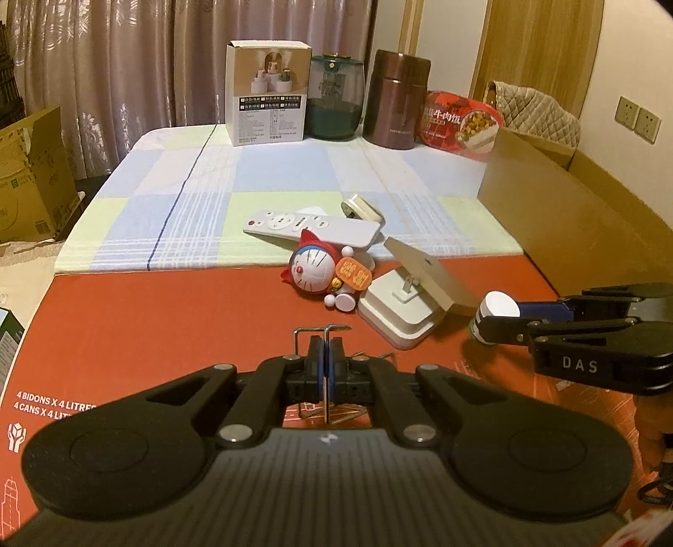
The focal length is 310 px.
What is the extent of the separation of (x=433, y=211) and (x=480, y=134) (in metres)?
0.32

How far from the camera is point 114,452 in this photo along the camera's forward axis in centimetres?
4.5

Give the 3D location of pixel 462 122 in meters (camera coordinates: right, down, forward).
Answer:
(0.284, -0.309, 0.578)

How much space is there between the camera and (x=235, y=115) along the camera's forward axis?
1.554 ft

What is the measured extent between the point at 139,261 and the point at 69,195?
977mm

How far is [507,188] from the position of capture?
391 millimetres

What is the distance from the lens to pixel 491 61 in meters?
0.58

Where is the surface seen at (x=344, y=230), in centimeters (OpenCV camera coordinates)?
(1.4, -3.4, 28.3)

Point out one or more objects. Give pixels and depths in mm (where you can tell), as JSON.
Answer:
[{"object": "red mat", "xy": [168, 312], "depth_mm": 245}, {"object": "red food pack", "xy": [461, 122], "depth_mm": 579}, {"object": "brown canister", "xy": [398, 105], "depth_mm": 526}, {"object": "white carton", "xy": [267, 107], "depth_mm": 485}, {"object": "checked cloth", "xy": [295, 185], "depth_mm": 422}, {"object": "thin wire rack", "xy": [324, 333]}]

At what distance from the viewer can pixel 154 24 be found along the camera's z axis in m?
0.90

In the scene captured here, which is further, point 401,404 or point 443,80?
point 443,80

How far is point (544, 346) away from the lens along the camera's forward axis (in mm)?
132

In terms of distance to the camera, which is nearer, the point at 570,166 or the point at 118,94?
the point at 570,166

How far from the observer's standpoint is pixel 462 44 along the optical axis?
0.62m

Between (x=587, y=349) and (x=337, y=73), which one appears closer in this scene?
(x=587, y=349)

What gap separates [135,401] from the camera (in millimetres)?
64

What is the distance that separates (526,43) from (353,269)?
829 mm

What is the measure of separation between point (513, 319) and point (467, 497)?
16.5 centimetres
